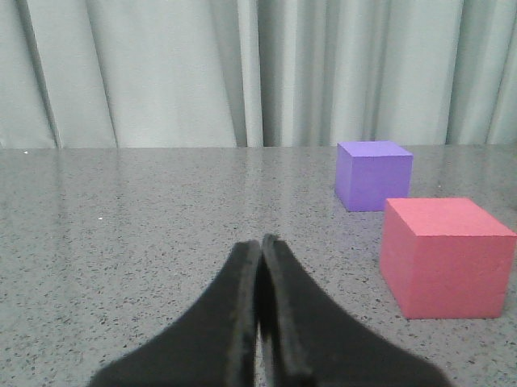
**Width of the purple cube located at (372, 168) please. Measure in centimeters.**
7.9cm

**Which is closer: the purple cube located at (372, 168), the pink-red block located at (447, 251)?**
The pink-red block

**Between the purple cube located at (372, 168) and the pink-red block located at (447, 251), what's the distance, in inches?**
6.5in

